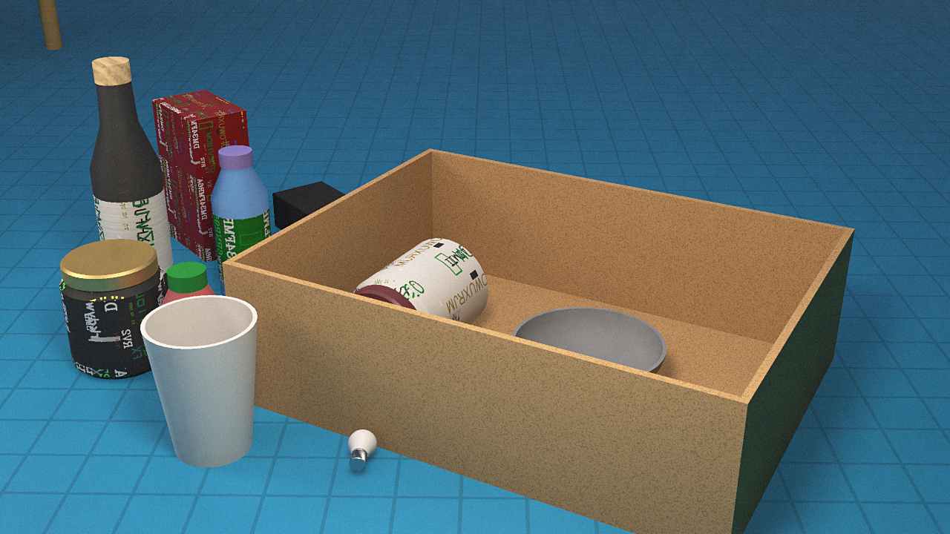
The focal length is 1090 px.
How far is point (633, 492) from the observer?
2.322ft

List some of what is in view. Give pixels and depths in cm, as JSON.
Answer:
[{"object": "jar", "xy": [110, 305], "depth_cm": 86.0}, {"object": "cup", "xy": [205, 375], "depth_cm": 74.3}]

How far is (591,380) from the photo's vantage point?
2.265ft

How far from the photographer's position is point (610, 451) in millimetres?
704

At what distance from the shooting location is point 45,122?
1517mm

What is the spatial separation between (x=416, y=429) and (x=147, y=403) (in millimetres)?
232

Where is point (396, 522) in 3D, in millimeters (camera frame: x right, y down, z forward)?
(-52, 171, 730)

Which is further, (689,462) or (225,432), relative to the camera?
(225,432)

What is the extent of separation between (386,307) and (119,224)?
1.054 ft

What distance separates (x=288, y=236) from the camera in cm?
87.3

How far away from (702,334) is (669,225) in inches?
3.98

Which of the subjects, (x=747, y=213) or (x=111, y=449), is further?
(x=747, y=213)

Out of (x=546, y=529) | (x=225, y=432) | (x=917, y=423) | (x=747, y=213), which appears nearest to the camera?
(x=546, y=529)

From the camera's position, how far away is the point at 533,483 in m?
0.747

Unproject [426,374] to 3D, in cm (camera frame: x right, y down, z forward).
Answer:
(-3.4, 7.5, 75.8)

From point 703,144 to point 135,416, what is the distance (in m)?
0.865

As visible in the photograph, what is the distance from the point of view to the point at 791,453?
80.3 cm

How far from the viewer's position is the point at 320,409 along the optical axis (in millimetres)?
824
